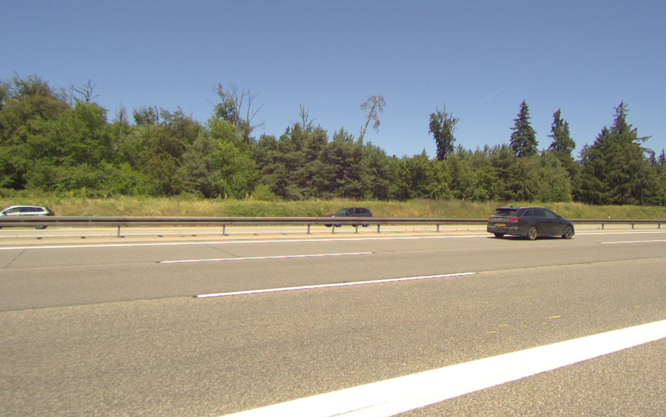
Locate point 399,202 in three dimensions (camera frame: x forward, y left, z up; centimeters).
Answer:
(5250, -798, 72)

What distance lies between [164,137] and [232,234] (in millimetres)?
58794

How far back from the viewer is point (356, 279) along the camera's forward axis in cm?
798

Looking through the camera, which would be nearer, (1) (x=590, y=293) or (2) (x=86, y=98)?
(1) (x=590, y=293)

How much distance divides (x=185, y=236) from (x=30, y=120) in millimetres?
52170

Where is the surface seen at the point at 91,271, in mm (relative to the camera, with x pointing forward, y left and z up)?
(7711, 4473, -1118)

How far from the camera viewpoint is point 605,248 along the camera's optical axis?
14.9 m

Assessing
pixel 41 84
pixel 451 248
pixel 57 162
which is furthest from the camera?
pixel 41 84

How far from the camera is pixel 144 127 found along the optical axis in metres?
75.7

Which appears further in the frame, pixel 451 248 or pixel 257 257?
pixel 451 248

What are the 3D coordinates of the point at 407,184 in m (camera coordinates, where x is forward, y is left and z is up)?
(67.83, -11.48, 3.60)

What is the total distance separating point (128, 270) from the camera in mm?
7911

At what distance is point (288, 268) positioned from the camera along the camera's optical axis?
8.76 m

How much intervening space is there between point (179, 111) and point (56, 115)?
18.8 m

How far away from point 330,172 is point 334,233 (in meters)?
47.0

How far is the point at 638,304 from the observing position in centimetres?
664

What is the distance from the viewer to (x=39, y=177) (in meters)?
49.6

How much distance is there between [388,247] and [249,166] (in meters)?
49.3

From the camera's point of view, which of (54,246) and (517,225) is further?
(517,225)

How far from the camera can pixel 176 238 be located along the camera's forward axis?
1377 centimetres

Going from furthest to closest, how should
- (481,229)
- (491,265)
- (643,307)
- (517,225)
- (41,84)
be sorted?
(41,84), (517,225), (481,229), (491,265), (643,307)

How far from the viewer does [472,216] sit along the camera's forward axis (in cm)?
1783

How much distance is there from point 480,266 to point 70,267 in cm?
869
